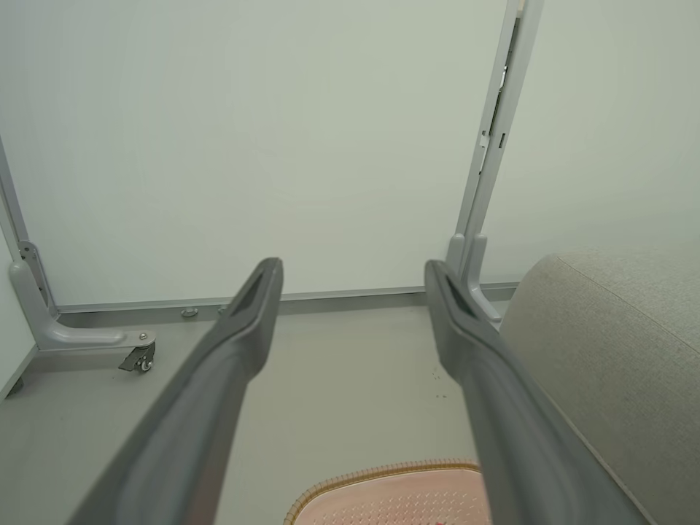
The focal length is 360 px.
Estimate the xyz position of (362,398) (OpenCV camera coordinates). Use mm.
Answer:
(25, 276, 732)

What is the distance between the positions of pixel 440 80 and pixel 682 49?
2.138 ft

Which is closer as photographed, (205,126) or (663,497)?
(663,497)

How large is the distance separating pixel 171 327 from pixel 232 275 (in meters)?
0.207

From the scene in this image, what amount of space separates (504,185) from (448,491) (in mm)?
699

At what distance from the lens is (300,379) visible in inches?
29.82

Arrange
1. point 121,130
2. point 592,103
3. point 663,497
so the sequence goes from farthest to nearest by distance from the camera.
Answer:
point 592,103 → point 121,130 → point 663,497

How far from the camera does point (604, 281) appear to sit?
0.568 m

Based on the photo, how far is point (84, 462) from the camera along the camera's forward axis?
561mm

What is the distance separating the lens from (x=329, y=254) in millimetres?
867

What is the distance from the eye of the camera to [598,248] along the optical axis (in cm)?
65.3

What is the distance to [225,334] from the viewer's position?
80 mm

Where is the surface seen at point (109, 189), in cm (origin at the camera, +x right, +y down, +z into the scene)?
(-46.8, -14.2, 67.5)

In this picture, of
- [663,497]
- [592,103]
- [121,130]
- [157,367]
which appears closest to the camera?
[663,497]

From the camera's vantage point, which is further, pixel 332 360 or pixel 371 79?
pixel 332 360

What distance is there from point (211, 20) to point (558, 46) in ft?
2.354

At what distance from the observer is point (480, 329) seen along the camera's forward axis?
83mm

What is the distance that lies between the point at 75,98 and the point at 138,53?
138mm

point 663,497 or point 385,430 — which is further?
point 385,430

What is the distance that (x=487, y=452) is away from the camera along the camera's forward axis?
68 mm

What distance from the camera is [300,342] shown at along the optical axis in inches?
33.73

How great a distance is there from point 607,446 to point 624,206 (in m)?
0.792

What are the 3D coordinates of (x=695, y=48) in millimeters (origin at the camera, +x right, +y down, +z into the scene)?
(862, -532, 838)
